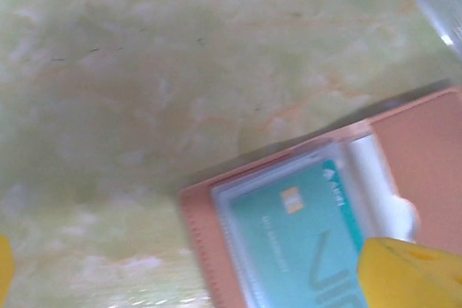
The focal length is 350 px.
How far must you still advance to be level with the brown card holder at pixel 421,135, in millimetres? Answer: approx. 92 millimetres
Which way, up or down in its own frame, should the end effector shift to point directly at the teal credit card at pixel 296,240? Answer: down
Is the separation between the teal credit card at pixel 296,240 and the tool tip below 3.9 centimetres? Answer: nope
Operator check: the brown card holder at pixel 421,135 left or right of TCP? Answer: right
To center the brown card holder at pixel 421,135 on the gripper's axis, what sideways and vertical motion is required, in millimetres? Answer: right: 125 millimetres / down: 24 millimetres
